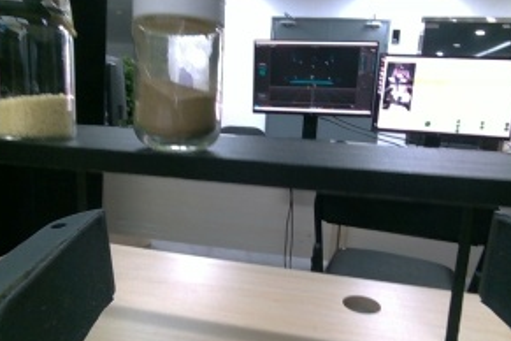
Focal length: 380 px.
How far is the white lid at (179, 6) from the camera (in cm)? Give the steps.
True size ≈ 5.4 cm
Edge pixels: (134, 6), (223, 6)
Apparent size = 223 - 134 = 89 px
Depth = focal length · true size / apparent size = 380 · 5.4 / 89 = 23.1 cm
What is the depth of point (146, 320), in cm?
44.3
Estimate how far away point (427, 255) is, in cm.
147.7
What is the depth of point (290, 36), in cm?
446.9
